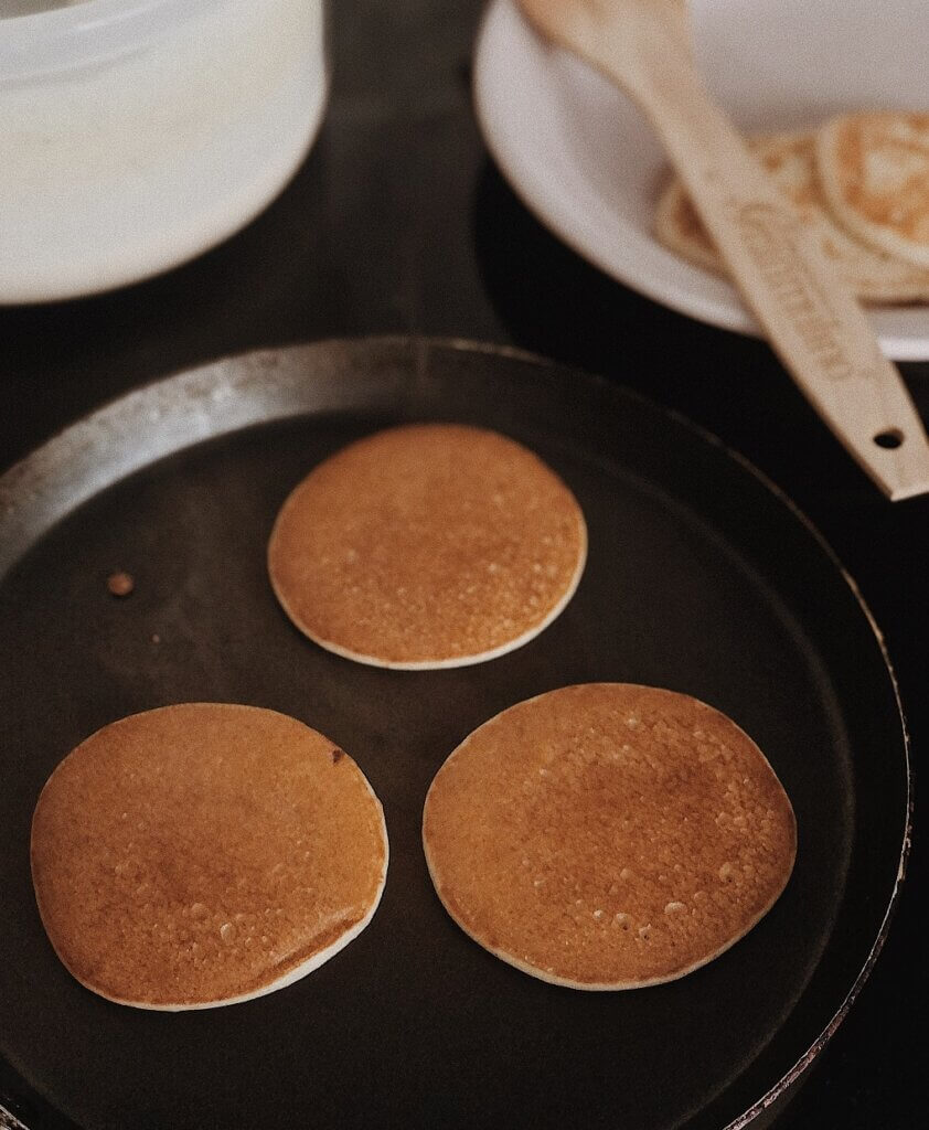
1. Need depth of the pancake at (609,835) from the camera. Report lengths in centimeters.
~45.0 cm
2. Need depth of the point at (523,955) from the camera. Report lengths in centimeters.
~43.3 cm
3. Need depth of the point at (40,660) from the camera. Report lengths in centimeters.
~48.7 cm
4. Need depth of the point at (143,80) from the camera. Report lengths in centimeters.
~46.6 cm
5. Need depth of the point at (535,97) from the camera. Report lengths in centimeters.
~57.6 cm
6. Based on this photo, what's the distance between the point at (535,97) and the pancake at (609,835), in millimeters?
~260 mm
